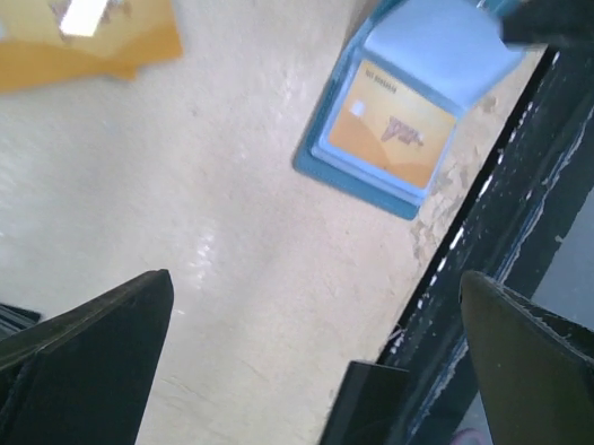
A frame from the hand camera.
**Determine the physical width of the gold card at pixel [393, 128]. I need it in millimetres.**
Roughly 53 millimeters.

**The gold card at pixel [393, 128] is how far from the camera? I need it in millimetres.**
Roughly 307 millimeters.

